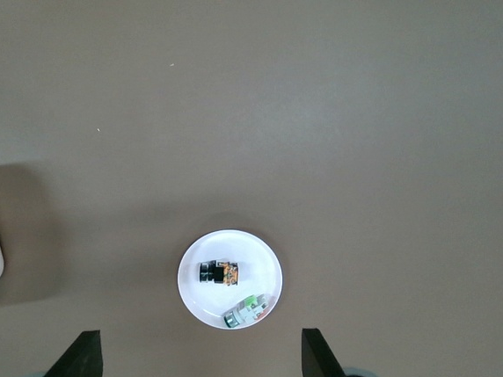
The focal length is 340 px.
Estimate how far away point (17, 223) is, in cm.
62.0
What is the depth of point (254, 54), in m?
0.555
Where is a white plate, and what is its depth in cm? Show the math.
Position in the image: (208, 300)
Endpoints: (178, 279), (281, 279)
Apparent size = 281 - 178 = 103 px
Actual size ≈ 18.4 cm
Distance = focal length · actual size / apparent size = 340 · 18.4 / 103 = 60.7 cm
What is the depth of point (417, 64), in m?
0.546
